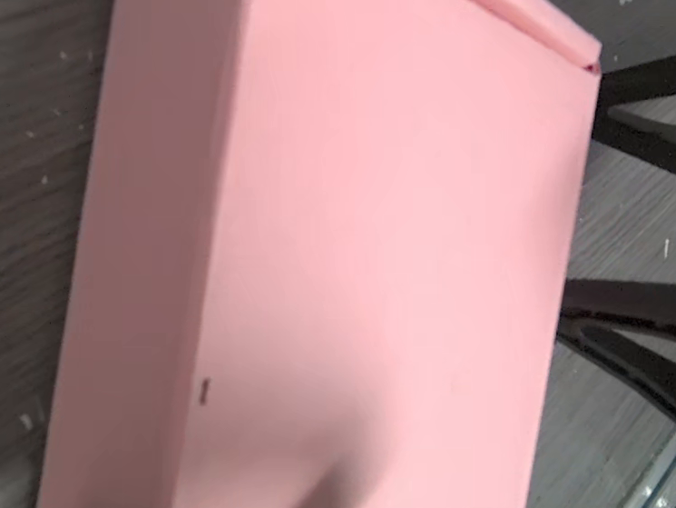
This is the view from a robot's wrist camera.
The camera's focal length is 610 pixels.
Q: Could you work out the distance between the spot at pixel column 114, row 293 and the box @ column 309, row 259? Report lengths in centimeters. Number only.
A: 3.2
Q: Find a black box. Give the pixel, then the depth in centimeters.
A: Not in view
